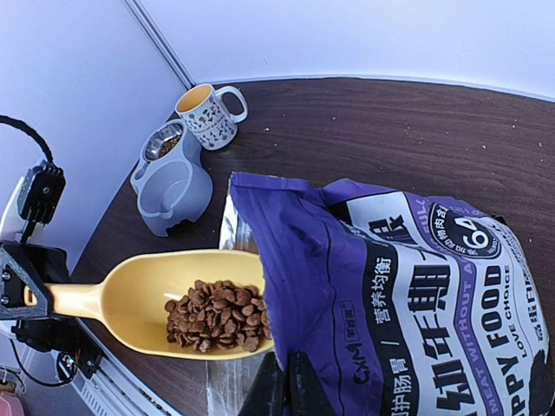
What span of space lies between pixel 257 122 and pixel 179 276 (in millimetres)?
500

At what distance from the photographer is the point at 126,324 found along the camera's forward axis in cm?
15.4

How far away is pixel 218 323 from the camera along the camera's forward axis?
0.146 m

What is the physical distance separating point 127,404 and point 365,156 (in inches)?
22.83

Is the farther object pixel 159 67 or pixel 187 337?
pixel 159 67

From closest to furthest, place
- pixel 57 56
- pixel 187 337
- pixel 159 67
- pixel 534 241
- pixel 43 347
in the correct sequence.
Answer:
pixel 187 337, pixel 534 241, pixel 43 347, pixel 57 56, pixel 159 67

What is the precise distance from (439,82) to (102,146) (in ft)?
2.671

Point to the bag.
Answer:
(408,287)

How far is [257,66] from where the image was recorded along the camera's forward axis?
2.334ft

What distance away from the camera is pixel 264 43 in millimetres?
637

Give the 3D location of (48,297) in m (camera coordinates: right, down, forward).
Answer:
(-0.166, 0.065, 0.156)

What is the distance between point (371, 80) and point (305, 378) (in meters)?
0.618

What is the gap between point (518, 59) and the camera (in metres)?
0.382

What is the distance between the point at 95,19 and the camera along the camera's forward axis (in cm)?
55.0

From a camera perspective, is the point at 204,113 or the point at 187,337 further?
the point at 204,113

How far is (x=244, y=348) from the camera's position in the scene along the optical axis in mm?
138

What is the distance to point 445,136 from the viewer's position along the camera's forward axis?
43.3 centimetres

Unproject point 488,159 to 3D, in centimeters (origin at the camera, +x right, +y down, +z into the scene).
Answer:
(32.6, -7.3, 38.1)
